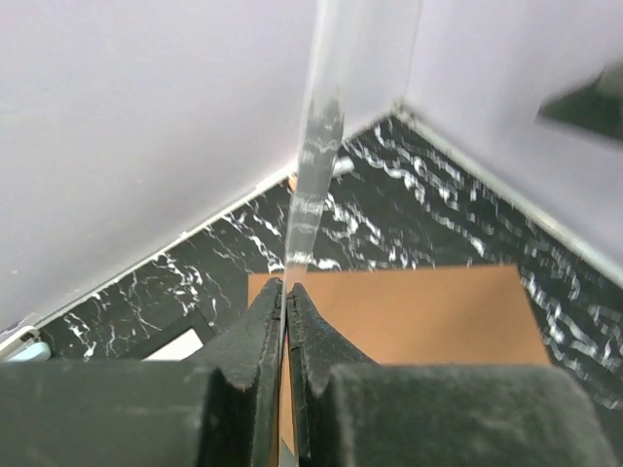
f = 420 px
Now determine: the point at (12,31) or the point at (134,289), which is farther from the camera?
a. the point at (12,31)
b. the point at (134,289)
b
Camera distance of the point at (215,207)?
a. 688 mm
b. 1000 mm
a
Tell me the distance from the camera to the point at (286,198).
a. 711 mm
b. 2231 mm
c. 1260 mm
a
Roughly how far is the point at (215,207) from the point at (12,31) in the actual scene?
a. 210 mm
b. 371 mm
b
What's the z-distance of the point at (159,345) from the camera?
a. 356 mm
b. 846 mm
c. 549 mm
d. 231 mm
c
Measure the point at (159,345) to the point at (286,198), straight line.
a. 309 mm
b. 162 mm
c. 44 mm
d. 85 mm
a
